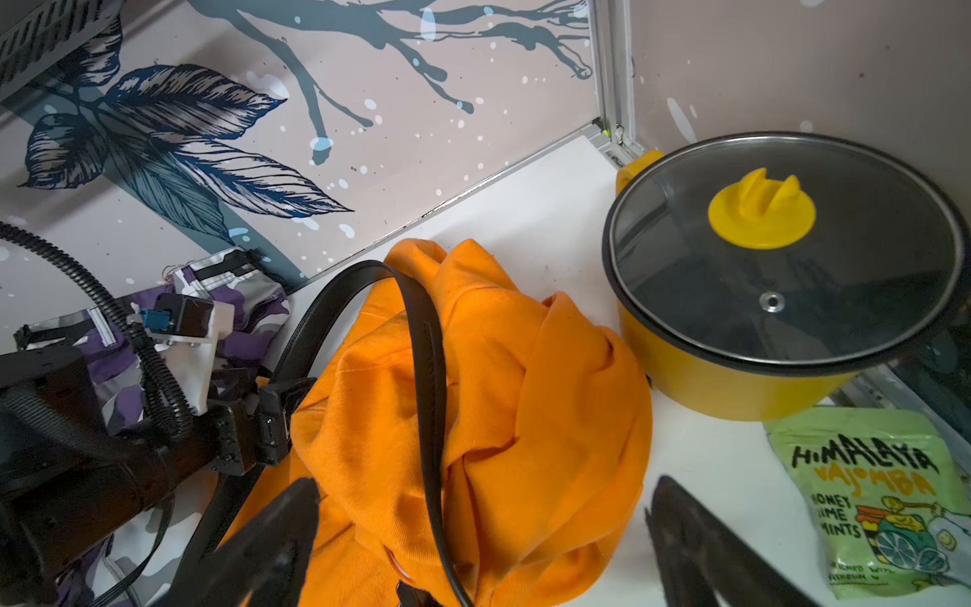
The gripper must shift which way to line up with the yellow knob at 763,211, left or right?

right

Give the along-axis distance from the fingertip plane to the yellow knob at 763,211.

approximately 125 mm

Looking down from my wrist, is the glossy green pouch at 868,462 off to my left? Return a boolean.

false

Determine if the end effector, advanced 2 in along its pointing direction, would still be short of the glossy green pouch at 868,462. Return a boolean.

true

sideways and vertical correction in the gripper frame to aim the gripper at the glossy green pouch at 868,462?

right: 246 mm; down: 97 mm

